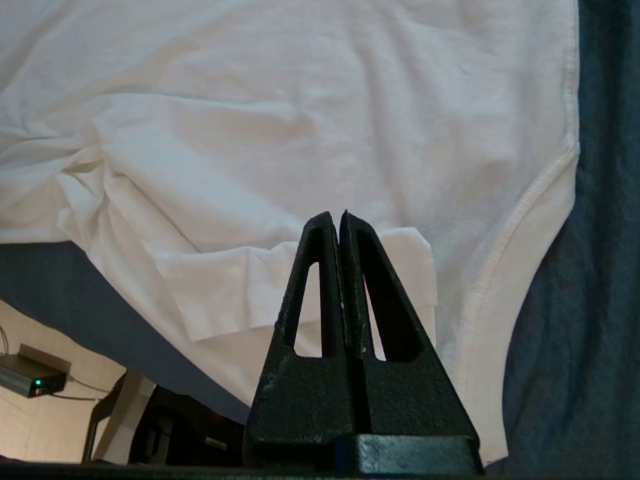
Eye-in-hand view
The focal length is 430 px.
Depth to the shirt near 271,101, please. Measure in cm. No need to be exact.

34 centimetres

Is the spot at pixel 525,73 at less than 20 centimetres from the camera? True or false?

False

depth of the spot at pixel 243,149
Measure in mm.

342 millimetres

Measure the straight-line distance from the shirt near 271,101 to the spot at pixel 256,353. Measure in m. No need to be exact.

0.19 metres

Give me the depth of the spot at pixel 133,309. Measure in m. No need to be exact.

0.39 metres

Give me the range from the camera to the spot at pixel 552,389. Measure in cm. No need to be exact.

25 centimetres

